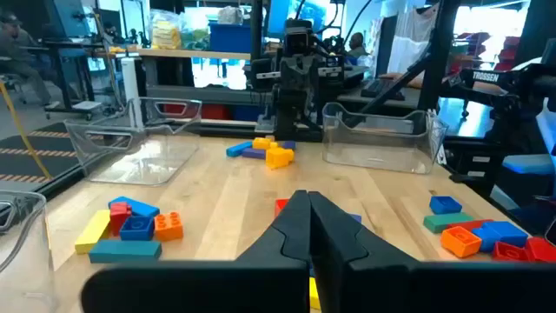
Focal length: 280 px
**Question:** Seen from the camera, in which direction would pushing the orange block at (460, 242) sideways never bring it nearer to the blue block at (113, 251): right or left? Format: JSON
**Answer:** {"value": "right"}

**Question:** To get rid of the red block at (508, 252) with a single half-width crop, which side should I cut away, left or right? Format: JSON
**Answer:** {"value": "right"}

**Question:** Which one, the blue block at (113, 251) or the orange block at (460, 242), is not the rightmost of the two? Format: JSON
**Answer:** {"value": "the blue block"}

